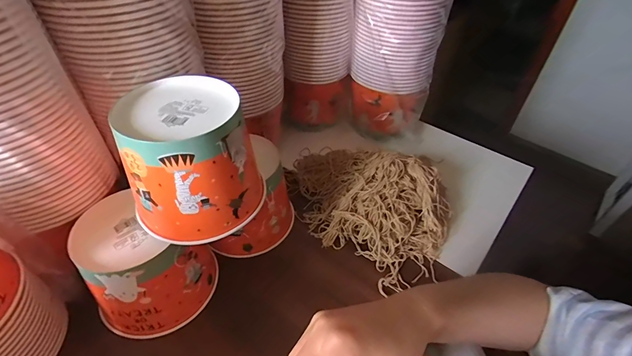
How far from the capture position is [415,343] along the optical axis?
0.223 meters

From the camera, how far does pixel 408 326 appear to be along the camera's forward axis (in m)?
0.227

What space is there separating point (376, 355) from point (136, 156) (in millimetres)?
274

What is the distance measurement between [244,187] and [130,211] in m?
0.167

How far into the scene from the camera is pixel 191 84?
1.286 ft

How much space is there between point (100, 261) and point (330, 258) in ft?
1.014

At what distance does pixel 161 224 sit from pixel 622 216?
6.490 ft

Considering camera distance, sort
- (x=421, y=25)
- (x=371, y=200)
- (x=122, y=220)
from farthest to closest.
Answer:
(x=421, y=25), (x=371, y=200), (x=122, y=220)

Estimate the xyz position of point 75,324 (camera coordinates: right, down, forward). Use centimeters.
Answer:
(-32.4, 19.7, 45.4)

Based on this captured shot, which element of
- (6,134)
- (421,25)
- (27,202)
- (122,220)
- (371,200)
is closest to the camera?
(6,134)

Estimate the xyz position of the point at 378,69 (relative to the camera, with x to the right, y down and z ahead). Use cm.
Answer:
(11.8, -20.4, 63.5)

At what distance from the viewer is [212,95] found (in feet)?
1.250

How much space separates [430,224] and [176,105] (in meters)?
0.412

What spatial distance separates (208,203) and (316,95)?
0.434 metres

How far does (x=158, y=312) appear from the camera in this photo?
422 millimetres

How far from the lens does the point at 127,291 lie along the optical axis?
38.6cm

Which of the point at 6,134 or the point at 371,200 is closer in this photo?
the point at 6,134

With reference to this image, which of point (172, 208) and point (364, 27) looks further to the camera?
point (364, 27)

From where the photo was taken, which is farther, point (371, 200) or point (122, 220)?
point (371, 200)

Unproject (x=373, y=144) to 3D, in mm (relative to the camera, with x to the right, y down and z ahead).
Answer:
(133, -76, 773)

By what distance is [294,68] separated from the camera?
2.179 ft

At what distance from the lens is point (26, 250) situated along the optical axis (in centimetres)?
40.2

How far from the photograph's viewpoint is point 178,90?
1.268 ft
